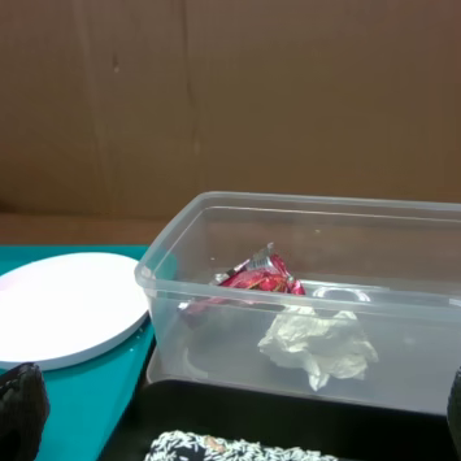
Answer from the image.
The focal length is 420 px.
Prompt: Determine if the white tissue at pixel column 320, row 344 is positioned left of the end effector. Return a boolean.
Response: false

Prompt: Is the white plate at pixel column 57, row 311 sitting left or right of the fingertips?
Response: left

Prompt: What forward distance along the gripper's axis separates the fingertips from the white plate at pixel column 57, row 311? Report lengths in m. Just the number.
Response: 0.281

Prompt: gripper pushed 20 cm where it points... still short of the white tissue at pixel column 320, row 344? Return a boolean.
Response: false

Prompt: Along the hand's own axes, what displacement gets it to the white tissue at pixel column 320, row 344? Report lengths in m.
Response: 0.051 right; 0.122 down; 0.163 forward

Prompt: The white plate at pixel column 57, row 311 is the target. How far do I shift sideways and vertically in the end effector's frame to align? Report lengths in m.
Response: 0.192 left; 0.178 down

